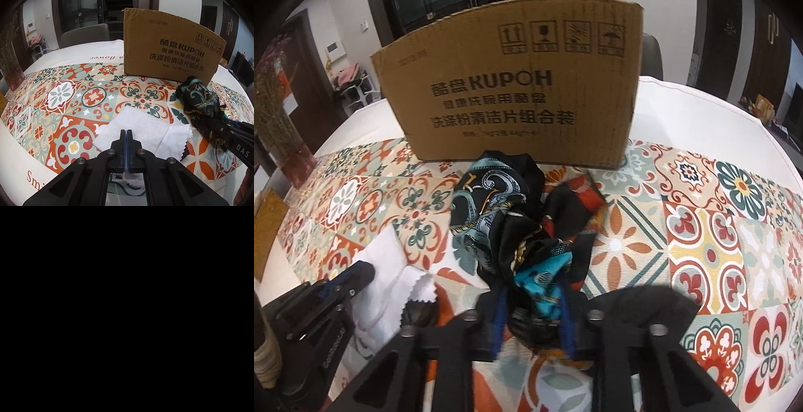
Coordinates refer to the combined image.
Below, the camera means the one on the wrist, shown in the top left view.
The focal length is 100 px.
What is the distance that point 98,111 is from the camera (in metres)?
0.159

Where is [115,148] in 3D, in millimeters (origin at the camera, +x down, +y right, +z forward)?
(39, -10, 88)

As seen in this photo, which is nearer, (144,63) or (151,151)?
(151,151)

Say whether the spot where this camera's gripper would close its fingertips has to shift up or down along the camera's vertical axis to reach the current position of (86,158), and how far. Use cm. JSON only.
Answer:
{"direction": "down", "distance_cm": 3.4}

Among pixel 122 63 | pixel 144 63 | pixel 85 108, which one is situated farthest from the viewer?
pixel 122 63

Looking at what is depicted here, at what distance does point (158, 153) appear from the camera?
106 mm

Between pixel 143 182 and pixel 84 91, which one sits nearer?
pixel 143 182

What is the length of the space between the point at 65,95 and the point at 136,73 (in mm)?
166

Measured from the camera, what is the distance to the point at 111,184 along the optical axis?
92mm

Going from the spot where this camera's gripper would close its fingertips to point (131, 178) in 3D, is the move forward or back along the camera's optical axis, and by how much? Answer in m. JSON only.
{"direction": "back", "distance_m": 0.035}

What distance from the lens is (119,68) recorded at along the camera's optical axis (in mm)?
245

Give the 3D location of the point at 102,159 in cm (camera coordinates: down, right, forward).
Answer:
(4.0, -1.8, 6.7)

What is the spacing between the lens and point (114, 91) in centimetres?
18.9

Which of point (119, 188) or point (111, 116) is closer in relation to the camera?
point (119, 188)

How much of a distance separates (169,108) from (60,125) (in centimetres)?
19.5

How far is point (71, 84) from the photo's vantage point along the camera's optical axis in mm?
208

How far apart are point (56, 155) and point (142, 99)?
176 mm

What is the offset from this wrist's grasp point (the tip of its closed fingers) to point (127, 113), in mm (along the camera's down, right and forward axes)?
(-25, 3, 21)

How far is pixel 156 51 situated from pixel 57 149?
245 millimetres

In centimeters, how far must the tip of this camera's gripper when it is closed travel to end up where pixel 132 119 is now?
2.5

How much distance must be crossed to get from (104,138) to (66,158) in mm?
67

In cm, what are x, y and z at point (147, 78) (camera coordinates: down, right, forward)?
(-6.7, 4.9, 21.5)

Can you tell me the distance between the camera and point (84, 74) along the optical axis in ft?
0.764

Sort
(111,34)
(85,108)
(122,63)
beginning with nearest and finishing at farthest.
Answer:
(85,108)
(122,63)
(111,34)

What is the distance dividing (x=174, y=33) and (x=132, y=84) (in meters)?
0.139

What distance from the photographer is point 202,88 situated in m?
0.126

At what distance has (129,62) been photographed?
0.190m
